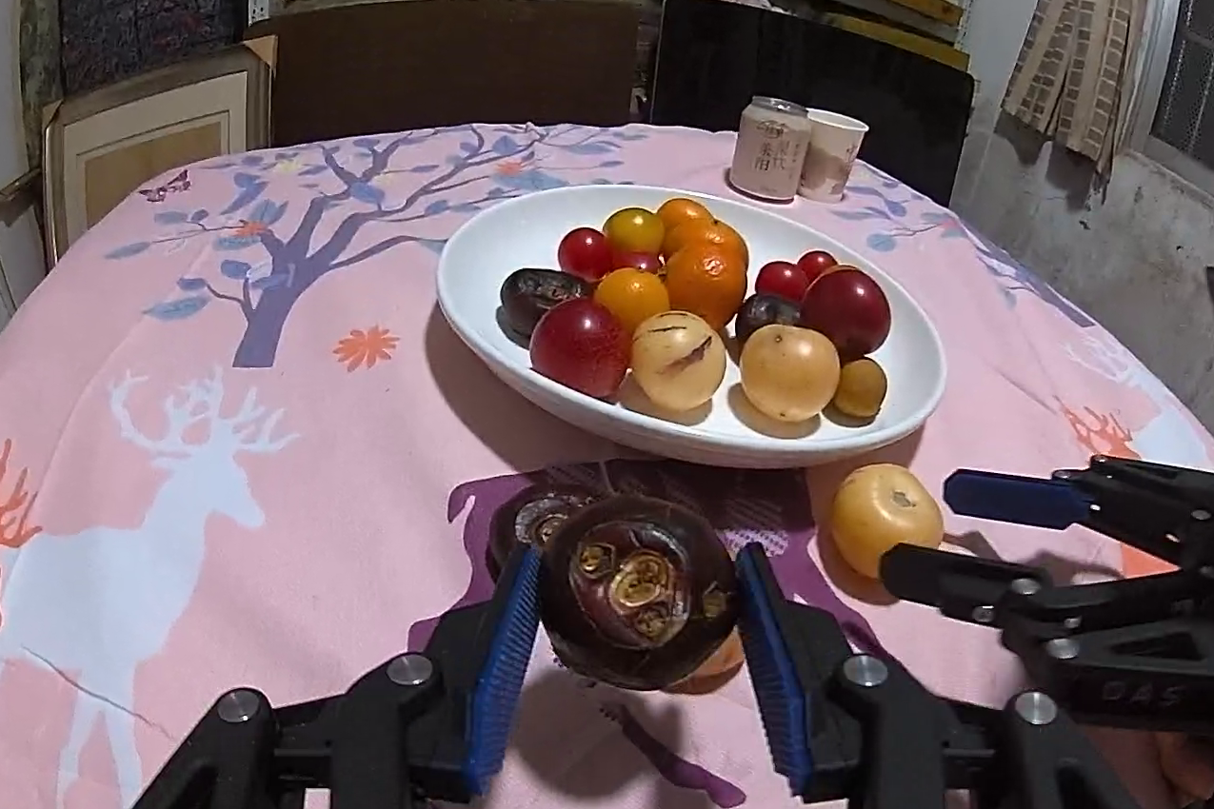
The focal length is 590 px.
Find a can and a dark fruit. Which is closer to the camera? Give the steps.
Can: at (773, 126), depth ≈ 45.7 cm
Dark fruit: at (635, 589), depth ≈ 10.5 cm
Compare the depths: 10.5 < 45.7
Closer: dark fruit
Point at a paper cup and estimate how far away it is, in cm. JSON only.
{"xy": [836, 134], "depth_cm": 48.1}
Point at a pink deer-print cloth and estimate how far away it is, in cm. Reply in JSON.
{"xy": [228, 456], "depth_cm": 19.4}
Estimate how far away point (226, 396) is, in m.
0.219
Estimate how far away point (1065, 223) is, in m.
1.245
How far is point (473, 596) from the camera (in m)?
0.173
